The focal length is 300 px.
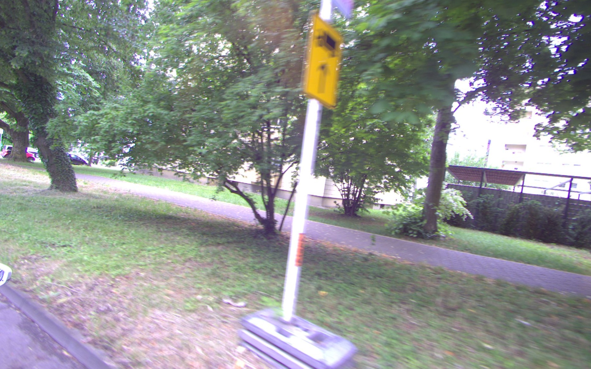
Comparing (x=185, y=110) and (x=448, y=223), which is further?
(x=448, y=223)

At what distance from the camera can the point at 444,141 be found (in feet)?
31.6

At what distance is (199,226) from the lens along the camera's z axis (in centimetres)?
736

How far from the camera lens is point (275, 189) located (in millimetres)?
6956

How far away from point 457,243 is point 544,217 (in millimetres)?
6744

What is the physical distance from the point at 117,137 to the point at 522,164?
60003 mm

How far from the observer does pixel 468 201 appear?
14.9m

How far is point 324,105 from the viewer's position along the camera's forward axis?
2.37 meters

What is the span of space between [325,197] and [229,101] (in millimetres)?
14991

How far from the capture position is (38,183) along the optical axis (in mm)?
11210

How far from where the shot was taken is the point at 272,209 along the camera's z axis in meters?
7.14

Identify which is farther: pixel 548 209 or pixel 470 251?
pixel 548 209

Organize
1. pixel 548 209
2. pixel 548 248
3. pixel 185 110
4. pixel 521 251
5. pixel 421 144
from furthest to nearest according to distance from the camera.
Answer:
1. pixel 548 209
2. pixel 548 248
3. pixel 521 251
4. pixel 185 110
5. pixel 421 144

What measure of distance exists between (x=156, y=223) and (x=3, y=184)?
22.0ft

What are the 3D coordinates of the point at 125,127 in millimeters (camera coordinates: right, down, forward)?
(-2934, -1081, 5207)

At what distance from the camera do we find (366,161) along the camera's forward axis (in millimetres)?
4879

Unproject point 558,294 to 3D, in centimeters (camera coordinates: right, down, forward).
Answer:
(436, 163, 506)

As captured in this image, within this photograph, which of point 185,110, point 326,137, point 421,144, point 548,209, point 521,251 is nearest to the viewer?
point 421,144

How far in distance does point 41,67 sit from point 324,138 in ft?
23.0

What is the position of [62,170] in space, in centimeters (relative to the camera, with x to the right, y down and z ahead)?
(-714, -65, 926)

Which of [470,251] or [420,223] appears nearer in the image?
[470,251]

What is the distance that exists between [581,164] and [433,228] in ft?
165

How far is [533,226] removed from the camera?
1310 cm
